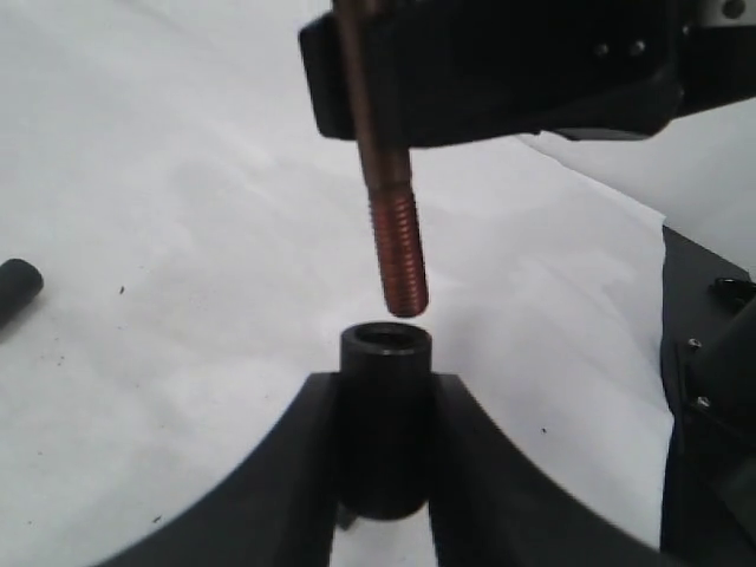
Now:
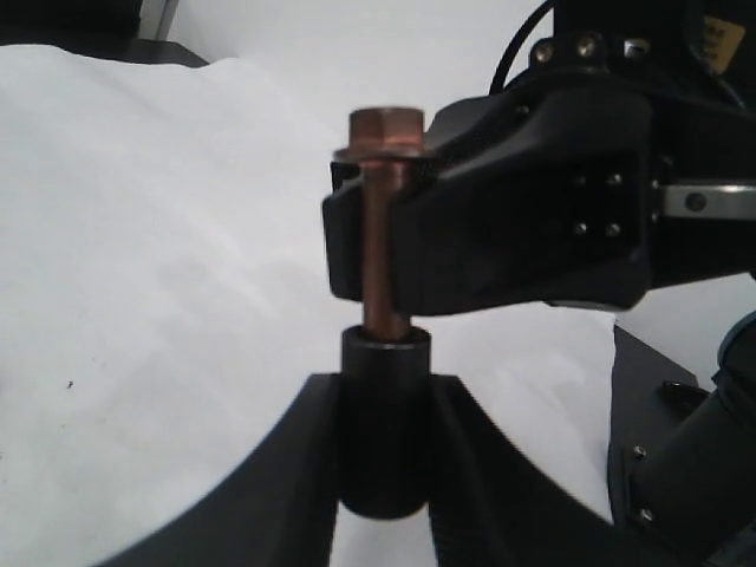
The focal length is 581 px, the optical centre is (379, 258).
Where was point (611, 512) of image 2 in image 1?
[666, 400]
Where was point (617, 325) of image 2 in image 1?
[666, 225]
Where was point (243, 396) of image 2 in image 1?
[291, 297]
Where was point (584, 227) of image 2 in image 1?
moved
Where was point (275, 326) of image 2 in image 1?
[317, 231]
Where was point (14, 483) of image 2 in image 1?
[77, 381]
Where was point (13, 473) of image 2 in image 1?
[75, 371]
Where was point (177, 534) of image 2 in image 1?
on the gripper
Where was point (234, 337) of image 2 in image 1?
[277, 242]
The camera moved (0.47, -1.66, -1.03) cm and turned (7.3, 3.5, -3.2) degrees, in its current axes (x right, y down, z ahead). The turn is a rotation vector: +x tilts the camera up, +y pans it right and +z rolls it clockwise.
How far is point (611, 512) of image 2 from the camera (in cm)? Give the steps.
Same point in image 1: (666, 400)
Lens distortion: small
Corrected for the turn = (666, 400) rotated by (-7.3, -3.5, 3.2) degrees = (623, 492)
Disparity in y = 492 - 512 = -20 px
Pixels from centre = 492 - 258 = 234 px
Depth = (focal length * move down - pixels from centre * move ahead) / disparity = (581 * (-1.66) - 234 * (-1.03)) / (-20) = (-964.46 - (-241.02)) / (-20) = -723.44 / (-20) = 36.2 cm
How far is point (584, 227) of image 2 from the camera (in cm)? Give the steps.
Same point in image 1: it moved, so can't triangulate
Depth ≈ 12.9 cm
